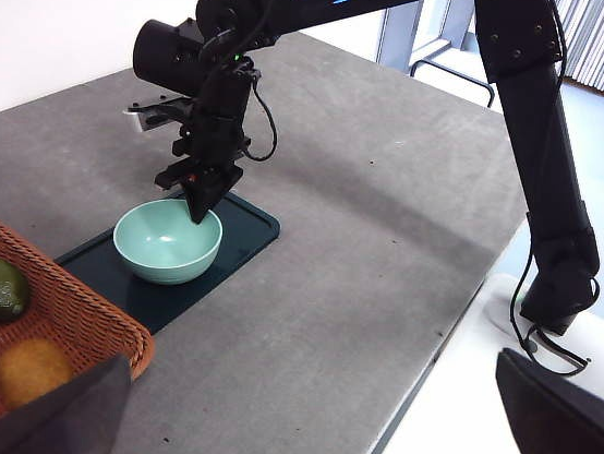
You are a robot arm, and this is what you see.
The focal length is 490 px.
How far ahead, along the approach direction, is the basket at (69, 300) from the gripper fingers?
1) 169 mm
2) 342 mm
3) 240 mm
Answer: 2
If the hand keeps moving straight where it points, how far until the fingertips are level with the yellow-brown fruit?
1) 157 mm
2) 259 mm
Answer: 2
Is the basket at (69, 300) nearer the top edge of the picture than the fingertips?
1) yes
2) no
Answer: 1
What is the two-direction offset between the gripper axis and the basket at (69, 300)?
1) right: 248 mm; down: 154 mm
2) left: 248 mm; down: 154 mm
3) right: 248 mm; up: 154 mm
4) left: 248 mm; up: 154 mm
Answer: 2
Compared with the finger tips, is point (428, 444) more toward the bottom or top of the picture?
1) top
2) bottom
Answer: 2
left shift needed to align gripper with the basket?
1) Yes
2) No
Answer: 1
